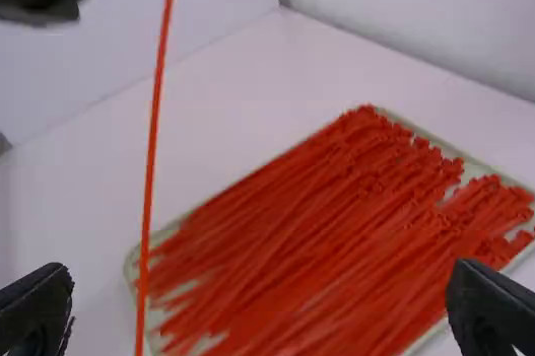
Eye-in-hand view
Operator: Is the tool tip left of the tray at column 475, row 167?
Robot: Yes
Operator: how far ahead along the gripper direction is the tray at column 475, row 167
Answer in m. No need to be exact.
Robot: 0.30
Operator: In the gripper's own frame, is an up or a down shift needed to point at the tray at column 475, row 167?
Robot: down
